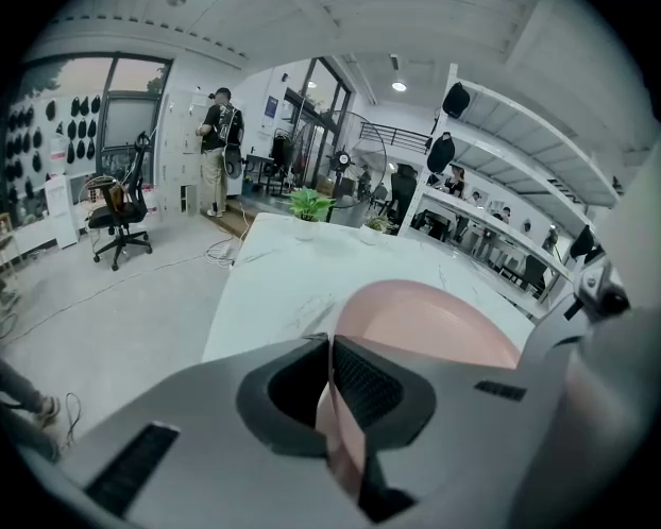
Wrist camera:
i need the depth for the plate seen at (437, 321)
191mm

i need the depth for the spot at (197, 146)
1567mm

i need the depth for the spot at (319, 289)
204mm

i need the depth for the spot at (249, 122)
2252mm

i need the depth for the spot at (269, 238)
292mm

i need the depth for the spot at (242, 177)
2521mm

